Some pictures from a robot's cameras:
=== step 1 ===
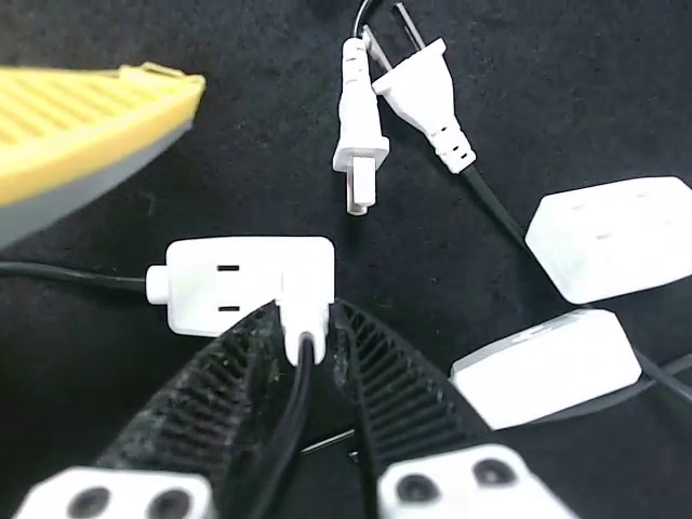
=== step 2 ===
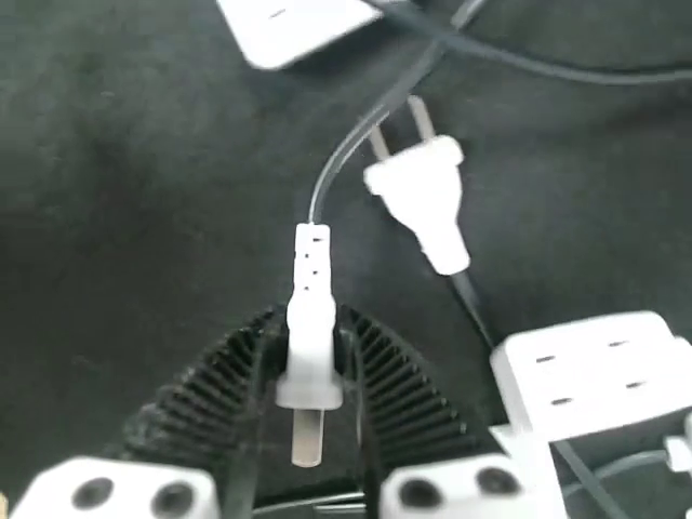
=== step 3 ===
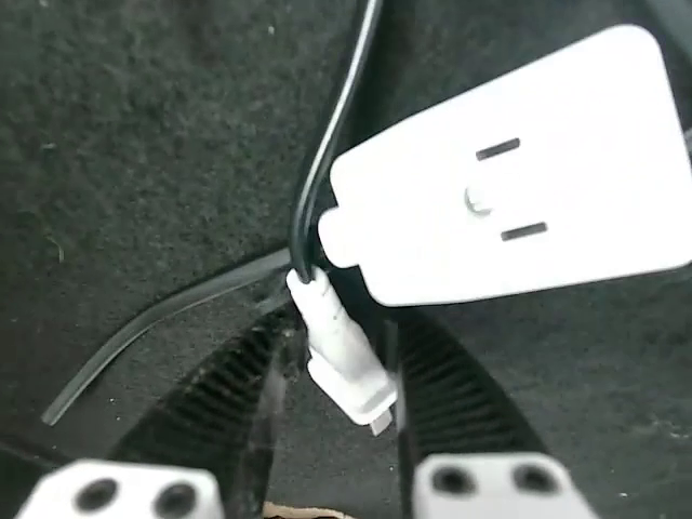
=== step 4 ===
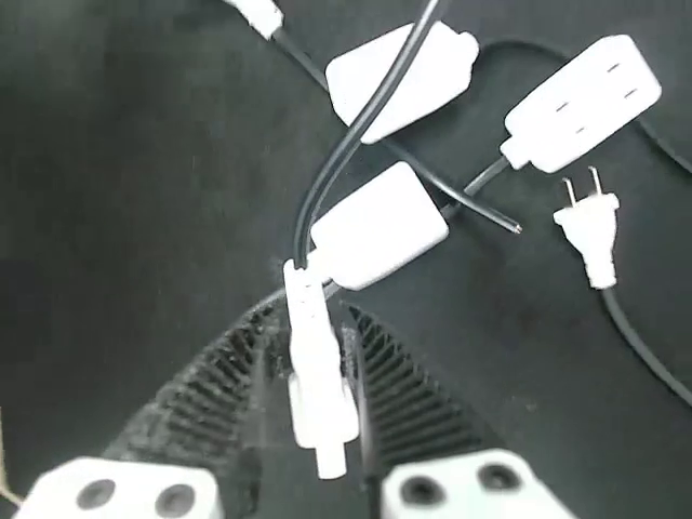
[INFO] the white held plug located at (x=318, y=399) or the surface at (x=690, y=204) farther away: surface at (x=690, y=204)
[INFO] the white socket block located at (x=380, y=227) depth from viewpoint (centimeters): 19
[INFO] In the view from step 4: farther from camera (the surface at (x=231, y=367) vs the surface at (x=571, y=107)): surface at (x=571, y=107)
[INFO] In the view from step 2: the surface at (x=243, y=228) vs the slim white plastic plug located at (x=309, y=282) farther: surface at (x=243, y=228)
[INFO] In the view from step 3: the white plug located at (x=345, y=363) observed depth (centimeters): 11
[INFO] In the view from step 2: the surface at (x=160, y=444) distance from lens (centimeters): 8
